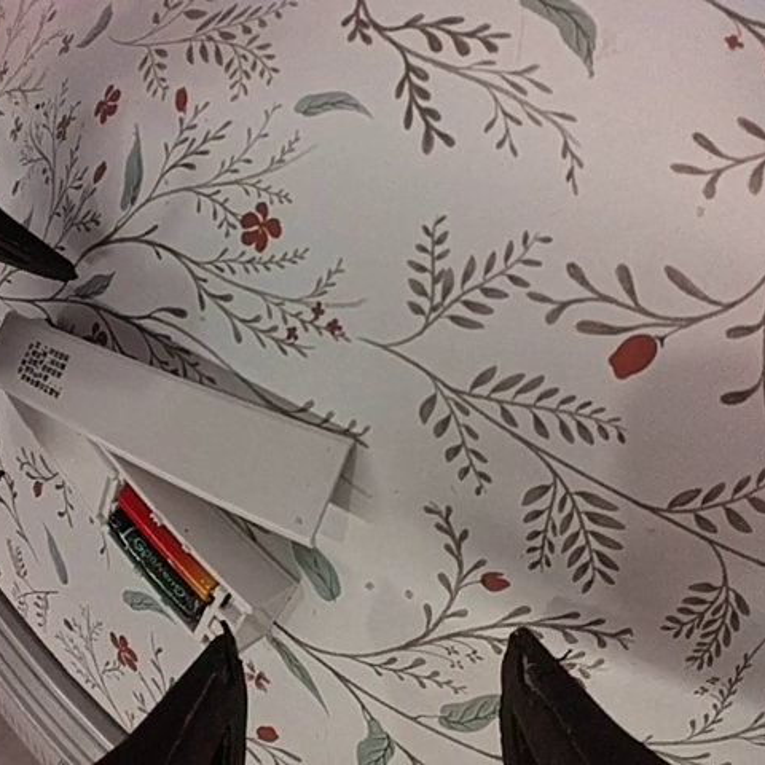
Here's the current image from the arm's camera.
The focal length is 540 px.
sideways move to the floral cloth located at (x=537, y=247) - right 1.4 in
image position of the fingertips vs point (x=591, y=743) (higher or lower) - higher
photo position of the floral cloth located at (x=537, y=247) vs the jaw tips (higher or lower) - higher
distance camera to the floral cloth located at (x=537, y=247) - 4.3 in
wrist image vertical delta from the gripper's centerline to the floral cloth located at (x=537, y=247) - up 2.6 in
